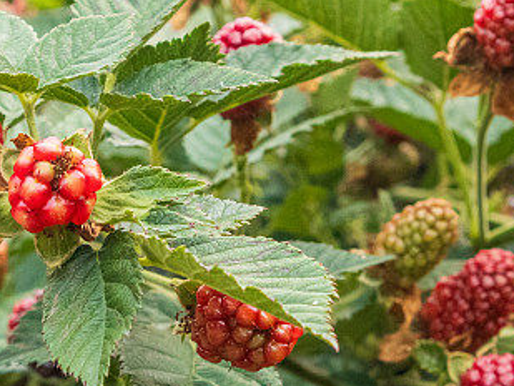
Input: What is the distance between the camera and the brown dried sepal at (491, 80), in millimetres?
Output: It's 201 mm away.
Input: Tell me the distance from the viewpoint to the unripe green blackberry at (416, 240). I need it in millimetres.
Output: 199 mm or so.
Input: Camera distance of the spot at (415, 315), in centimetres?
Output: It's roughly 21.5 cm from the lens.
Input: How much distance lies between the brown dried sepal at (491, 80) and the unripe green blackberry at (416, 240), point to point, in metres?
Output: approx 0.036 m
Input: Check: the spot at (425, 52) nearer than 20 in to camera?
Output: yes
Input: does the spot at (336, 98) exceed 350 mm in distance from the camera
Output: no
